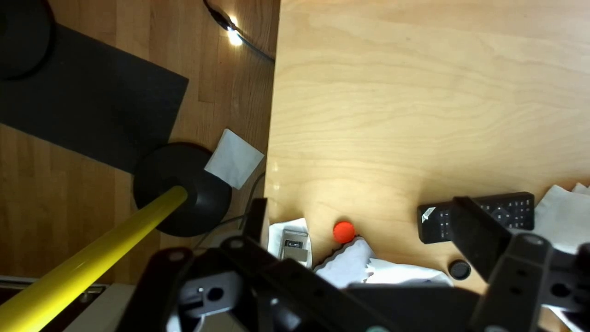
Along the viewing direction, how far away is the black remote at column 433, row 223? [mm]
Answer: 467 millimeters, roughly.
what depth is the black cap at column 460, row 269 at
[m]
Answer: The camera is 0.503 meters from the black cap at column 460, row 269.
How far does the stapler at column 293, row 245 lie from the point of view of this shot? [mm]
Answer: Roughly 480 millimeters.
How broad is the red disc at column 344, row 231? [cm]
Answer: Looks like 3.3 centimeters.
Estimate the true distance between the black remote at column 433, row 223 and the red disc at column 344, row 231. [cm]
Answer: They're about 12.4 centimeters apart.
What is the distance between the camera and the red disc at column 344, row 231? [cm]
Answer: That's 48.8 centimeters.
